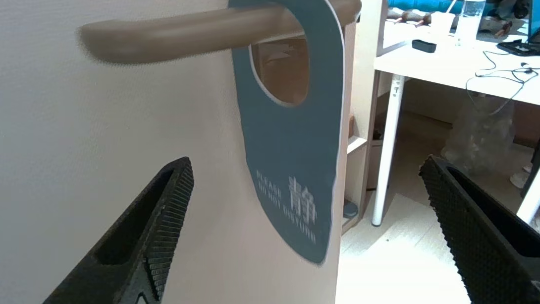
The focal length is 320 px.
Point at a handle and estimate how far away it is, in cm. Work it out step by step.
Pixel: (176, 36)
Edge pixels: (84, 46), (299, 24)
Size in pixels = sqrt((299 - 84)**2 + (46 - 24)**2) = 216 px
Actual size ~ 9.1 cm
Depth = focal length * actual size / size in pixels = 320 * 9.1 / 216 = 13.5 cm
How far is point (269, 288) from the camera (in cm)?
37.6
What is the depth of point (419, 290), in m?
1.180
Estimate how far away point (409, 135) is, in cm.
203.2
